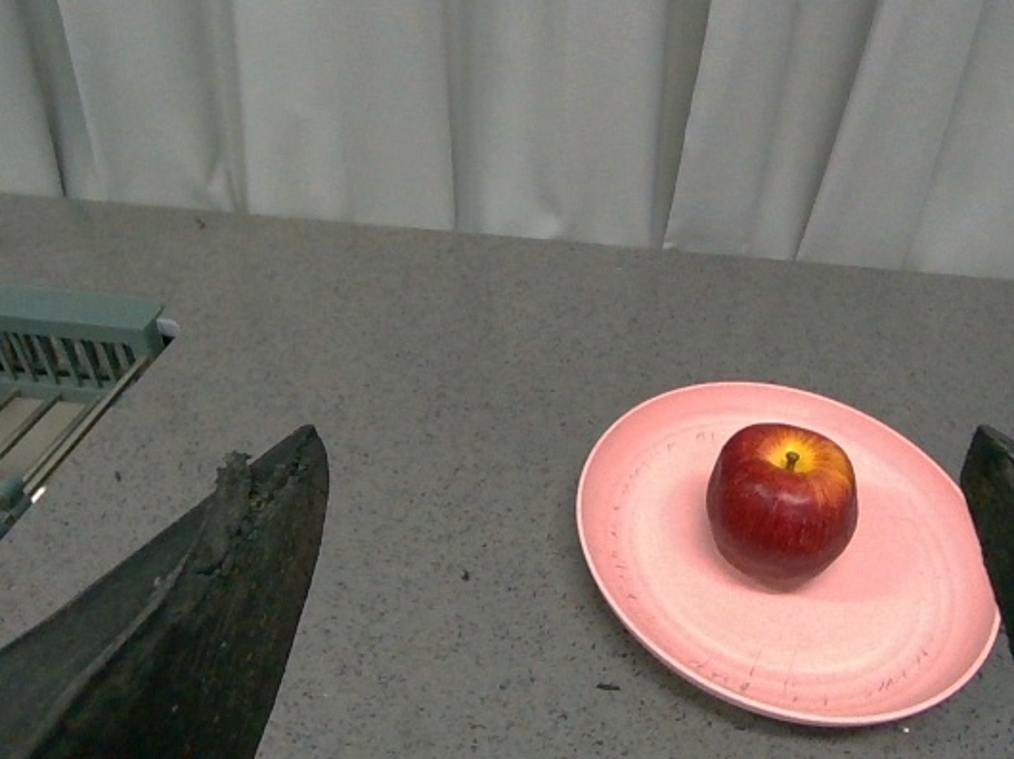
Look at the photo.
Input: How much jaw opening does the apple require (m)? No need to be exact. Leave out the unit.
Output: 0.07
Input: If I drew a straight line from the plate at (881, 635) to the apple at (783, 482), how long would it be (m)? No need to be exact. Leave out the unit.
Output: 0.10
Input: The apple — depth (m)? No need to be exact. Leave out the unit.
Output: 0.38
Input: What's the distance to the plate from the camera position (m)? No need to be exact. Leave out the unit.
Output: 0.39
